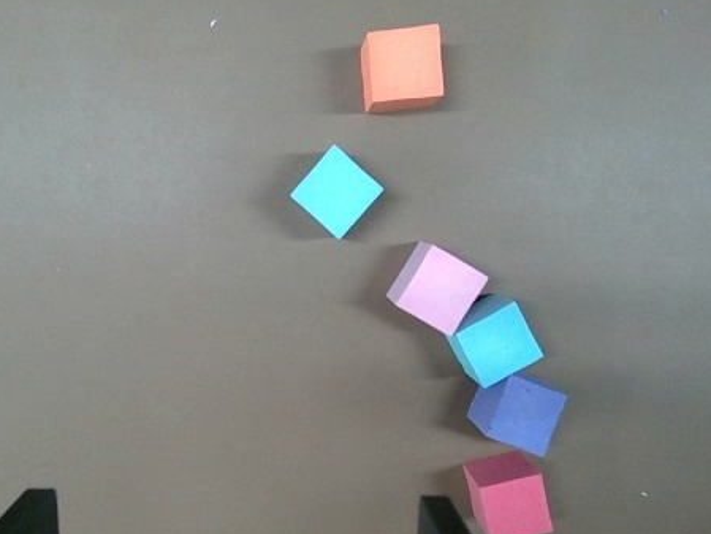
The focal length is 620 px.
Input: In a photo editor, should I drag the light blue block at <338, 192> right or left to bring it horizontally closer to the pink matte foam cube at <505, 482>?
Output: right
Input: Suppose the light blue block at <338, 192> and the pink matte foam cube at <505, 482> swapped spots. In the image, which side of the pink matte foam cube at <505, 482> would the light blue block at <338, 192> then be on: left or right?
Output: right
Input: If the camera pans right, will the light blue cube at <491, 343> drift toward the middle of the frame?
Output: yes
